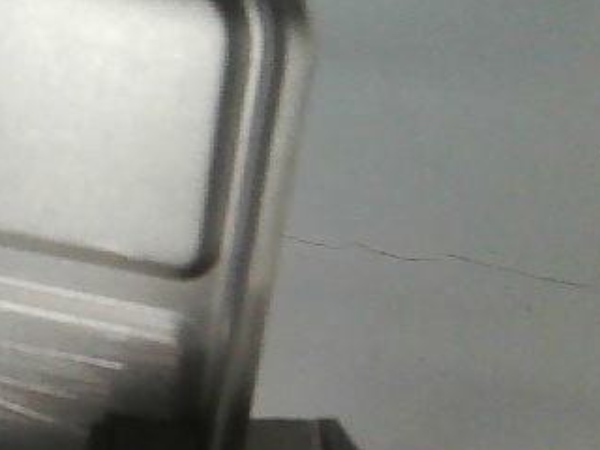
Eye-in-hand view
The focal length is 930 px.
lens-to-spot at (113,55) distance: 0.105 meters
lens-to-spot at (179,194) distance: 0.110 meters
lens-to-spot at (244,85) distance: 0.105 meters
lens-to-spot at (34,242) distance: 0.113 meters
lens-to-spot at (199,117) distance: 0.107 meters
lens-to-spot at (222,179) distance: 0.109 meters
